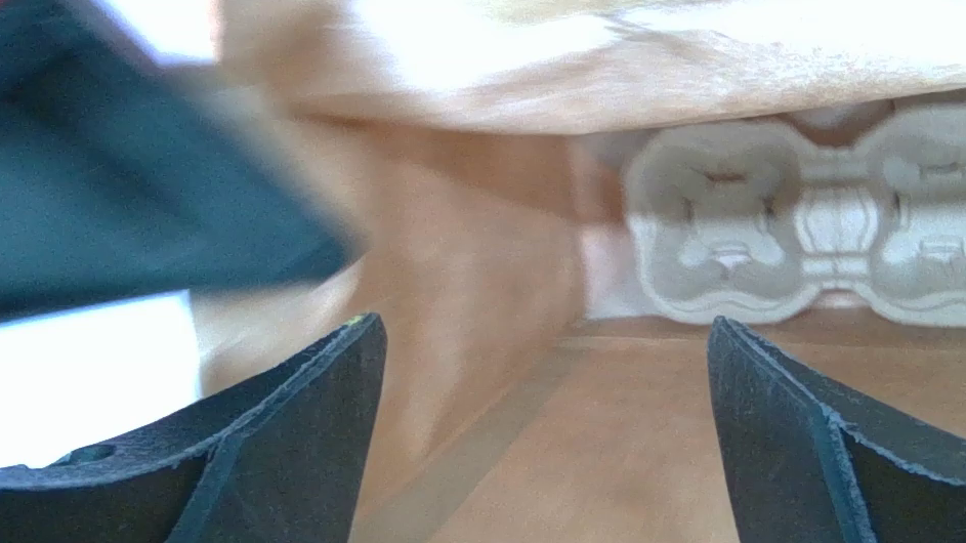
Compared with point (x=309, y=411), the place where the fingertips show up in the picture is higher.
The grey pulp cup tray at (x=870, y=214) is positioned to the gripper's right.
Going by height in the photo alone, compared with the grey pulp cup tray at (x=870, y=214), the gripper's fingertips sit lower.
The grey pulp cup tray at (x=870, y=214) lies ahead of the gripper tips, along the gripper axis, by 7 inches.
